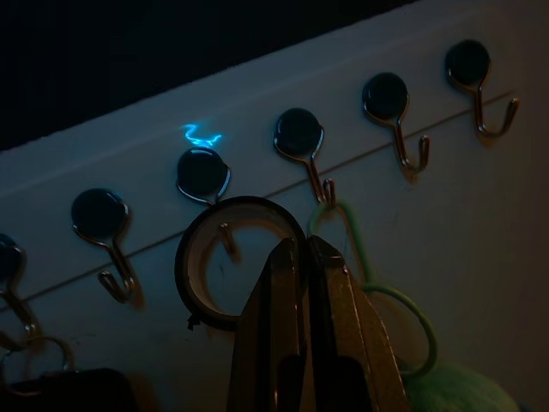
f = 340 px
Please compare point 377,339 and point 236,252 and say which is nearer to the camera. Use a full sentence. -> In the comparison between point 377,339 and point 236,252, the closer to the camera is point 377,339.
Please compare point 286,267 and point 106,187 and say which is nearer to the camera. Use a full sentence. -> In the comparison between point 286,267 and point 106,187, the closer to the camera is point 286,267.
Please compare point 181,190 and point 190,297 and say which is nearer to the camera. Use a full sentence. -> In the comparison between point 181,190 and point 190,297, the closer to the camera is point 190,297.
